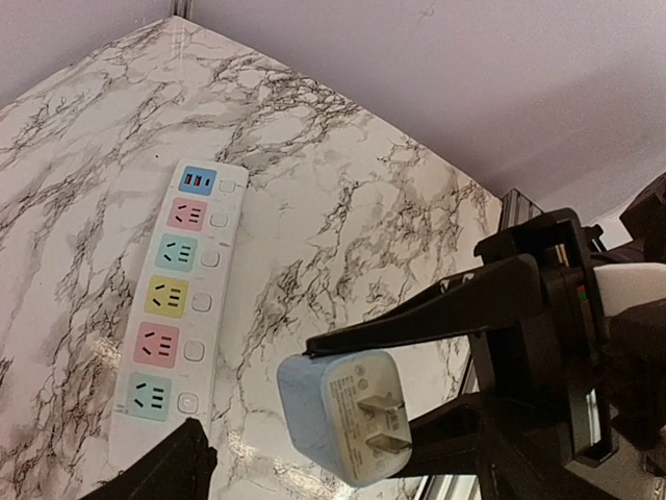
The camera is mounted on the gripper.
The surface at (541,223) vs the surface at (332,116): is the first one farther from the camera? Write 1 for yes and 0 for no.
0
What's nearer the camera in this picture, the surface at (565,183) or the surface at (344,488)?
surface at (344,488)
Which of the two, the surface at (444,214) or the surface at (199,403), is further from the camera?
surface at (444,214)
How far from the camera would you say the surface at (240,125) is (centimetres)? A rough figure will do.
42
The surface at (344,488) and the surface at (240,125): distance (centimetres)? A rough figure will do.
43
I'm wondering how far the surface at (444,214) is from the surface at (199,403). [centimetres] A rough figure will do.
38
